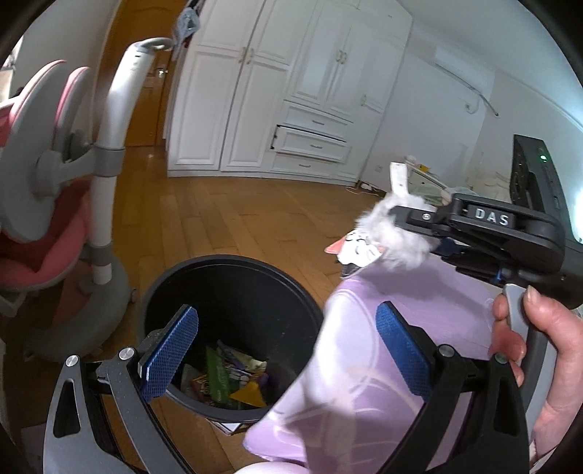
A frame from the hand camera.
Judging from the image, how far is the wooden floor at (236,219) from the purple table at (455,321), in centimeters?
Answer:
Around 125.7 centimeters, point to point.
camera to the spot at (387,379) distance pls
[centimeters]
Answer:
15.7 centimeters from the camera.
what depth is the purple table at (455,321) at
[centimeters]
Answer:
Depth: 25.4 centimeters.
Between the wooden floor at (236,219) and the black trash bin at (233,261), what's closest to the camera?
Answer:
That would be the black trash bin.
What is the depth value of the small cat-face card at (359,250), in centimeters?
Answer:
Around 19.3 centimeters.
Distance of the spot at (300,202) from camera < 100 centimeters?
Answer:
no
